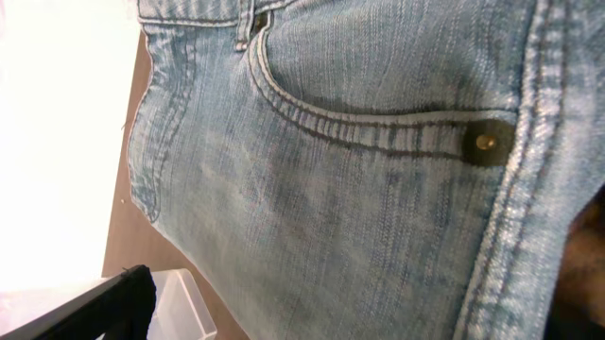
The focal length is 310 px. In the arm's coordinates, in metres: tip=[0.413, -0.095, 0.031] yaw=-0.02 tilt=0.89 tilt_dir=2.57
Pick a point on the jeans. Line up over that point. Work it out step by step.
Jeans: at (366, 147)
Going straight down, the gripper lands at: (326, 271)
Gap right in the picture ≈ 0.015 m
Gap up in the picture ≈ 0.041 m
Picture right, in the arm's axes = (cos(yaw), sin(yaw)) = (cos(-0.02), sin(-0.02)) = (1.000, -0.020)
Picture up, in the arm's axes = (-sin(yaw), cos(yaw)) = (0.020, 1.000)
Move = gap right × picture right + gap up × picture up = 0.015 × (1.000, -0.020) + 0.041 × (0.020, 1.000) = (0.016, 0.041) m
Target = tip + move = (0.413, -0.095) + (0.016, 0.041) = (0.429, -0.054) m
Length of the move = √(0.016² + 0.041²) = 0.044 m
Already lined up (within 0.02 m)? 0.044 ≥ 0.02, so no
